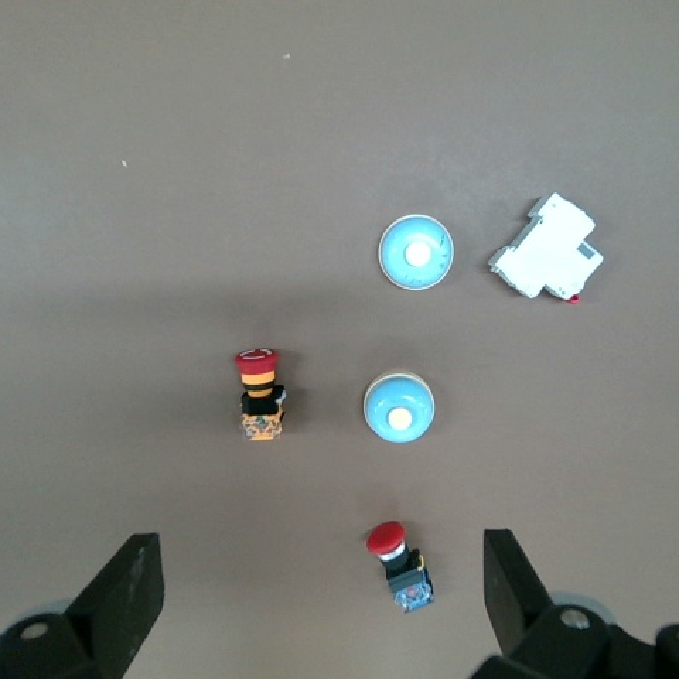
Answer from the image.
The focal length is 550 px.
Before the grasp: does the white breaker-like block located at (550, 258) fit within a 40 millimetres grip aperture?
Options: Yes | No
No

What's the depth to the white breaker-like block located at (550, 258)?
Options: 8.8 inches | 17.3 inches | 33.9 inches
17.3 inches

